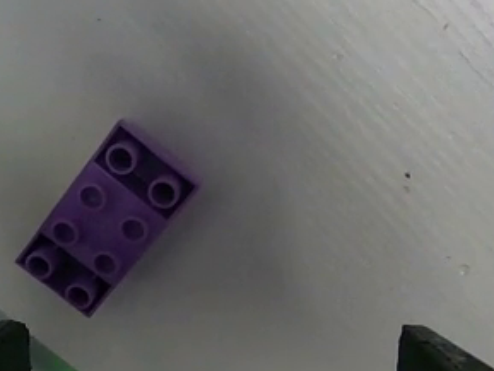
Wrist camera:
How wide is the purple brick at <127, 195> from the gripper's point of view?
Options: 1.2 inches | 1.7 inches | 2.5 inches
1.2 inches
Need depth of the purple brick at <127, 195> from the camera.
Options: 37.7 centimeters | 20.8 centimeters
20.8 centimeters
